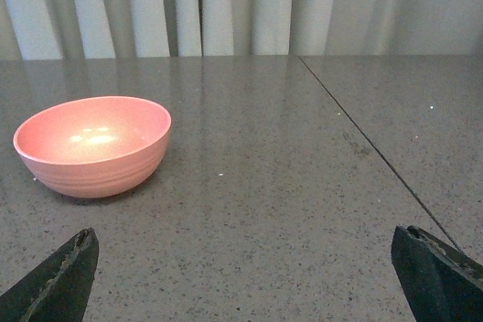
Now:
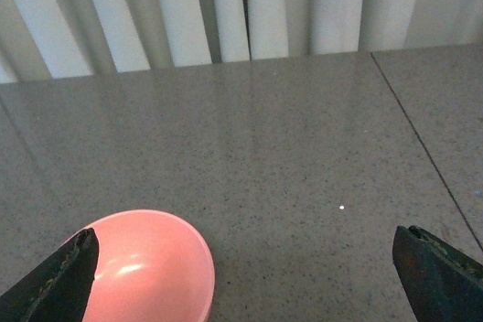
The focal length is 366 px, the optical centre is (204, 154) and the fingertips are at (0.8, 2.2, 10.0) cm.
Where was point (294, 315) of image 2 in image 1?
[232, 173]
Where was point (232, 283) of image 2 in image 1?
[183, 159]
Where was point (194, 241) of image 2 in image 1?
[156, 109]
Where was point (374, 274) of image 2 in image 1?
[293, 154]
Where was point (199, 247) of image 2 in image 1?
[160, 112]
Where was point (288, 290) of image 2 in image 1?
[228, 162]
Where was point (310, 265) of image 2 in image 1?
[245, 151]
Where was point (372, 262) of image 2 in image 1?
[292, 149]
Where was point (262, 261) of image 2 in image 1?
[207, 149]
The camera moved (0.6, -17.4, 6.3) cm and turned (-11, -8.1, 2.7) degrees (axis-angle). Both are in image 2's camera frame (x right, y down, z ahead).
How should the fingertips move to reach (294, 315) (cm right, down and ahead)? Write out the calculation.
Same point in image 1: (232, 173)
Lens distortion: small
Without the rotation = (232, 173) rotated by (11, 8.1, -2.7) degrees = (285, 99)
Shift in y = 99 - 315 = -216 px
Pixels from centre = 99 - 154 = -55 px
Depth = (focal length * move down - pixels from centre * move ahead) / shift = (366 * (-17.4) - (-55) * 6.3) / (-216) = (-6368.4 - (-346.5)) / (-216) = -6021.9 / (-216) = 27.9 cm
Right of the camera = (x - centre x) * depth / focal length = (294 - 204) * 27.9 / 366 = 6.9 cm
Down from the camera = (y - centre y) * depth / focal length = (315 - 154) * 27.9 / 366 = 12.3 cm
From the fingertips = (right, down, depth) - fingertips = (6.9, 12.3, 27.9) - (0.8, 2.2, 10.0) = (6.1, 10.1, 17.9) cm
Between the fingers? no
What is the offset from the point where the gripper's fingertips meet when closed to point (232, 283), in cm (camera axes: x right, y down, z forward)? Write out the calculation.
Same point in image 1: (183, 159)
Lens distortion: small
Without the rotation = (183, 159) rotated by (11, 8.1, -2.7) degrees = (234, 88)
Shift in y = 88 - 283 = -195 px
Pixels from centre = 88 - 154 = -66 px
Depth = (focal length * move down - pixels from centre * move ahead) / shift = (366 * (-17.4) - (-66) * 6.3) / (-195) = (-6368.4 - (-415.8)) / (-195) = -5952.6 / (-195) = 30.5 cm
Right of the camera = (x - centre x) * depth / focal length = (232 - 204) * 30.5 / 366 = 2.3 cm
Down from the camera = (y - centre y) * depth / focal length = (283 - 154) * 30.5 / 366 = 10.8 cm
From the fingertips = (right, down, depth) - fingertips = (2.3, 10.8, 30.5) - (0.8, 2.2, 10.0) = (1.5, 8.6, 20.5) cm
Between the fingers? no
